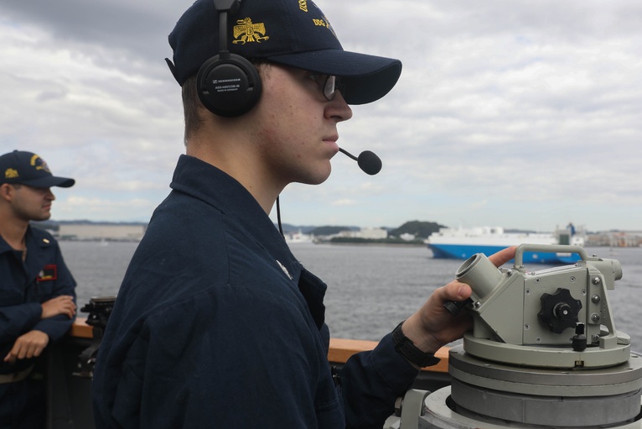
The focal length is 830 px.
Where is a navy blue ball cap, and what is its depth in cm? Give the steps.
Position in the image: (279, 41)
Opposite edges: (180, 18), (400, 68)
Size in the image = sqrt((400 - 180)**2 + (68 - 18)**2) = 226 px
Real size ~ 28.7 cm
Distance from the camera = focal length * real size / size in the image = 830 * 28.7 / 226 = 105.4 cm
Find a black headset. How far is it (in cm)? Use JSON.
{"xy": [229, 68], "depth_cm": 100.5}
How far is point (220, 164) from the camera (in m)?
1.046
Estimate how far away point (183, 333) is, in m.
0.849
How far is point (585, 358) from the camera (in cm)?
110.1
